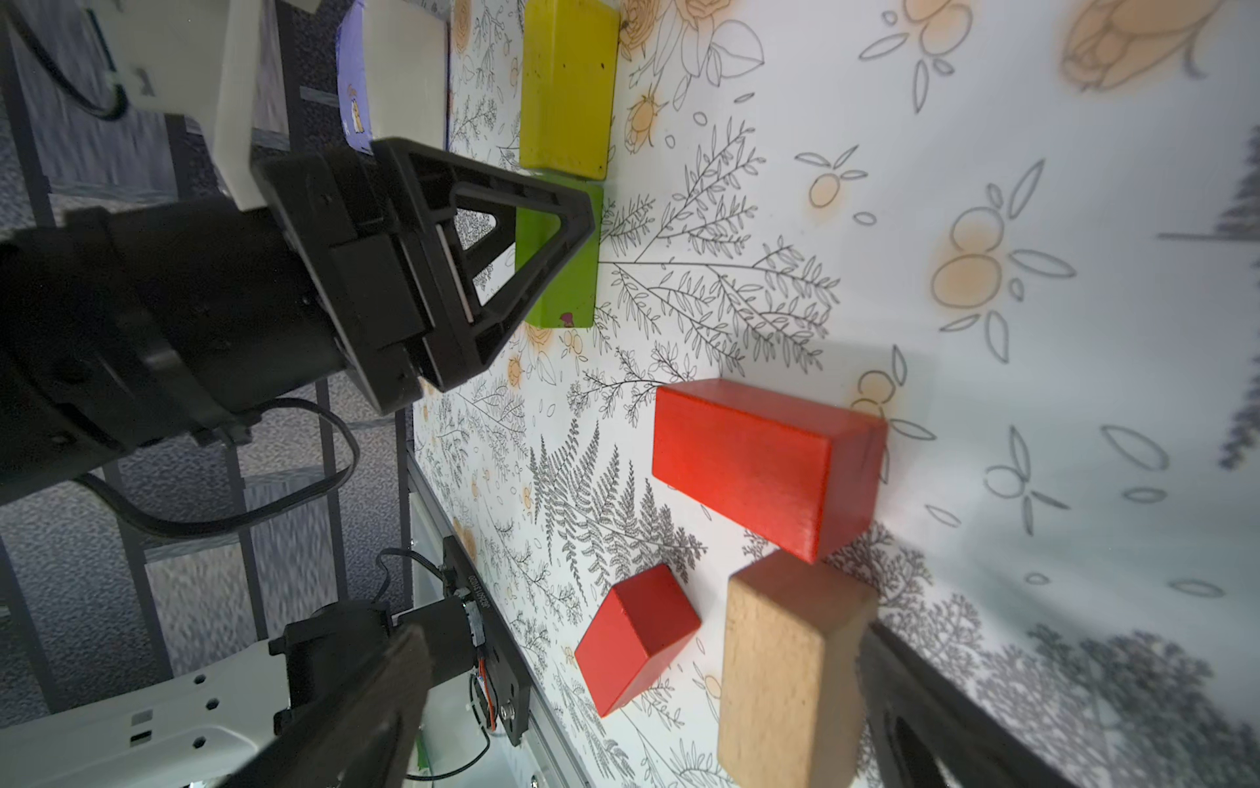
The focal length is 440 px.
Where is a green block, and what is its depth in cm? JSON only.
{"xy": [566, 305], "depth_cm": 20.6}
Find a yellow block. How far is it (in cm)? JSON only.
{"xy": [571, 28], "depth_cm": 17.2}
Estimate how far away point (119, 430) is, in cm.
11.1
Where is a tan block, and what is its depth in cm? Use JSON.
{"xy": [798, 609], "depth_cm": 11.0}
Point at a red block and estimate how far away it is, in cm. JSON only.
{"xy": [776, 458], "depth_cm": 10.8}
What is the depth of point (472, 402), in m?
0.38
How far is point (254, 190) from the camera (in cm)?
11.4
